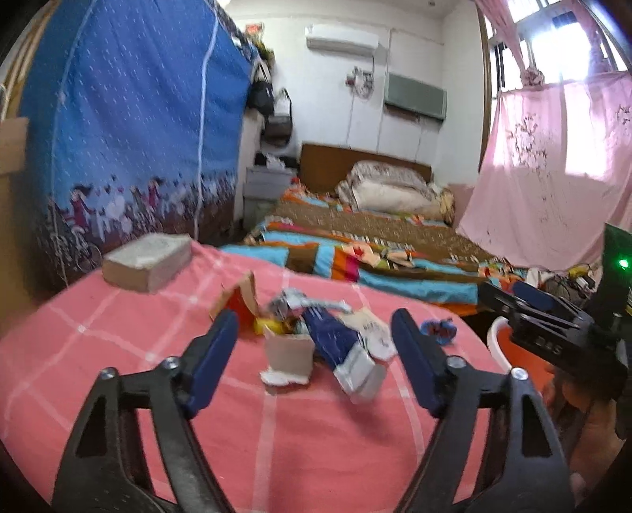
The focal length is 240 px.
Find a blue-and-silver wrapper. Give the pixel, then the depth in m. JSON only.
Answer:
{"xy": [344, 351], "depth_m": 0.156}

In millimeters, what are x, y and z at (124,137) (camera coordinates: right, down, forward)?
(-599, -366, 542)

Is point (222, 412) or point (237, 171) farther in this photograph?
point (237, 171)

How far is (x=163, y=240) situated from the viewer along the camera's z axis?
0.333 meters

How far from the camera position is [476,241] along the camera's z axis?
1.436m

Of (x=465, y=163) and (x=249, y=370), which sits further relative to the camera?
(x=465, y=163)

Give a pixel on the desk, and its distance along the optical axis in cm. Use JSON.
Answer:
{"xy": [119, 355], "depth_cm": 14.8}

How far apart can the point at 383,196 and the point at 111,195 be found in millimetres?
1842

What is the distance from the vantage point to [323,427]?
5.34 inches

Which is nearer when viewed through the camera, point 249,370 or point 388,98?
point 249,370

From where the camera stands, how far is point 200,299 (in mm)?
257

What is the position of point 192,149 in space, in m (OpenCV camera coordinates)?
(-0.558, -0.481, 0.976)

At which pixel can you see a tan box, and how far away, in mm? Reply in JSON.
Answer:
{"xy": [148, 263], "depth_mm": 251}

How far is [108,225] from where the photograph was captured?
56.1cm

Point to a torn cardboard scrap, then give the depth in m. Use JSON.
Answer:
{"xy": [288, 351], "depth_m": 0.175}

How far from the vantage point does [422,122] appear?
2239 mm

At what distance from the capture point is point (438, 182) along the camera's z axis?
229.4 cm

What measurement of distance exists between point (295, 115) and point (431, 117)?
4.985ft

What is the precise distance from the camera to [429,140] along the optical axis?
230.0 cm

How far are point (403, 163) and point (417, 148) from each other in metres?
0.284

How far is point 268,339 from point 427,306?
0.885 ft
